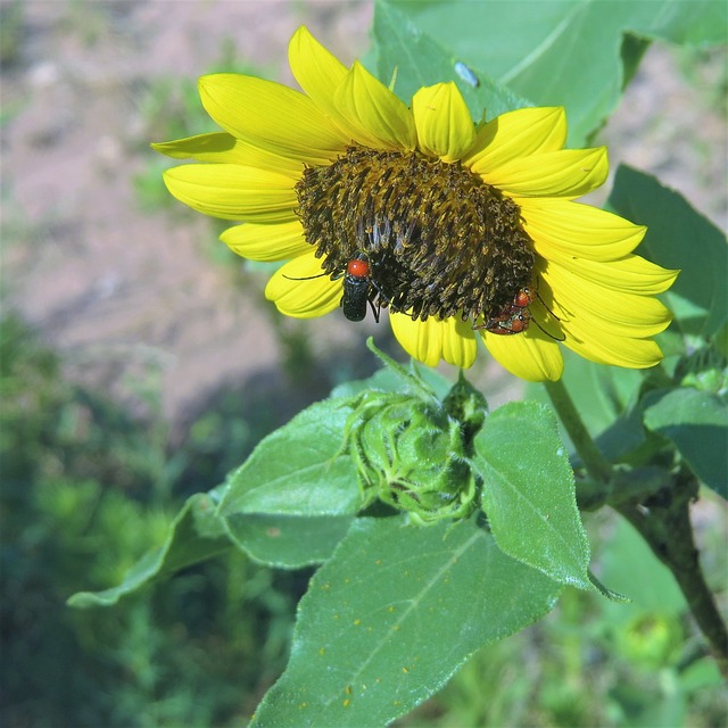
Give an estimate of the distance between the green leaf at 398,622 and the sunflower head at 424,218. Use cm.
5.8 centimeters
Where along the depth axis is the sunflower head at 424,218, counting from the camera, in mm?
199 millimeters
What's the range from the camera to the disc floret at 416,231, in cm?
20.0 centimeters
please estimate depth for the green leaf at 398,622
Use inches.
8.0 inches
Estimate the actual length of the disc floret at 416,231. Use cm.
3.6 centimeters
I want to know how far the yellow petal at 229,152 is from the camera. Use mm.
199 millimeters
